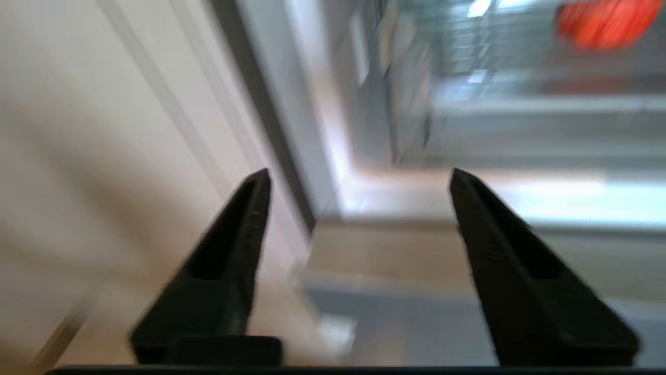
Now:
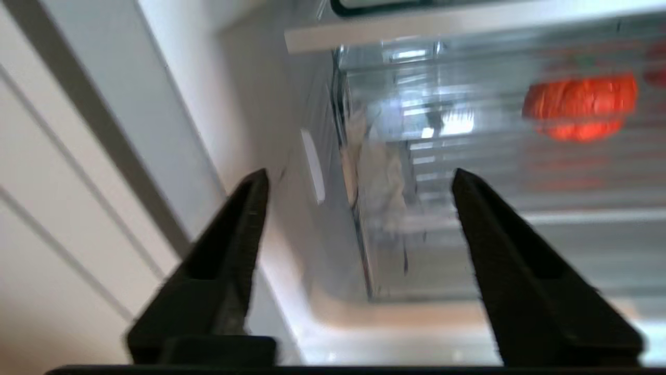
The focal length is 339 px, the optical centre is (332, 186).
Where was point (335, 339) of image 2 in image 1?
[367, 189]
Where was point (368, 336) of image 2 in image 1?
[392, 187]
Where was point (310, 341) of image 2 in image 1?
[350, 187]
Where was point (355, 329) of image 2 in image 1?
[383, 181]
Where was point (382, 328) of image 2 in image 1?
[403, 182]
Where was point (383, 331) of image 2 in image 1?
[404, 184]
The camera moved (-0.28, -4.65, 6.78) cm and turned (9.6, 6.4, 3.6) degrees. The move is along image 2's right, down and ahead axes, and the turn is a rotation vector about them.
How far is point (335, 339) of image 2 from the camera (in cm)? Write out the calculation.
Same point in image 1: (367, 189)
Lens distortion: small
With the camera's turn undone = (367, 189) rotated by (-9.6, -6.4, -3.6) degrees = (331, 245)
Parallax in y = 245 − 339 = -94 px
Pixels from centre = 245 − 186 = 59 px
Depth = (focal length × move down − pixels from centre × move ahead) ÷ parallax = (339 × (-4.65) − 59 × 6.78) ÷ (-94) = (-1576.35 − 400.02) ÷ (-94) = -1976.37 ÷ (-94) = 21.0 cm
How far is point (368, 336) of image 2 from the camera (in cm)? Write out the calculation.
Same point in image 1: (392, 187)
Lens distortion: small
With the camera's turn undone = (392, 187) rotated by (-9.6, -6.4, -3.6) degrees = (356, 241)
Parallax in y = 241 − 336 = -95 px
Pixels from centre = 241 − 186 = 55 px
Depth = (focal length × move down − pixels from centre × move ahead) ÷ parallax = (339 × (-4.65) − 55 × 6.78) ÷ (-95) = (-1576.35 − 372.9) ÷ (-95) = -1949.25 ÷ (-95) = 20.5 cm
